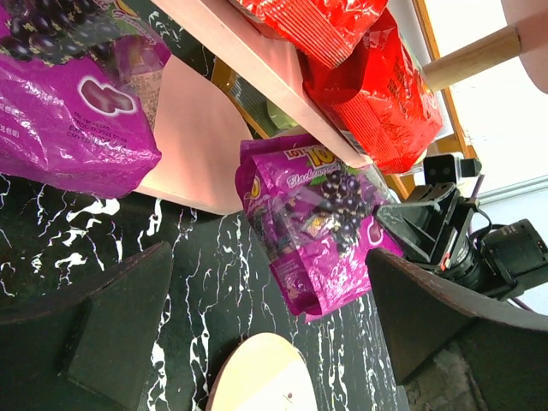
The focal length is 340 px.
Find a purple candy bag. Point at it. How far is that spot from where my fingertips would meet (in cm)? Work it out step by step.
Where the fingertips would meet: pixel (271, 252), depth ≈ 14.9 cm
Purple candy bag: pixel (309, 205), depth ≈ 30.2 cm
Ahead = object depth - fingertip depth = 30.2 - 14.9 = 15.3 cm
Right of the fingertips ≈ 3.3 cm
Down from the fingertips ≈ -2.3 cm
Straight-line distance = √(ahead² + right² + down²) = √(15.3² + 3.3² + (-2.3)²) = 15.8 cm
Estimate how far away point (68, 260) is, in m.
0.250
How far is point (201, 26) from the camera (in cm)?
14.9
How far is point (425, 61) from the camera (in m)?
0.526
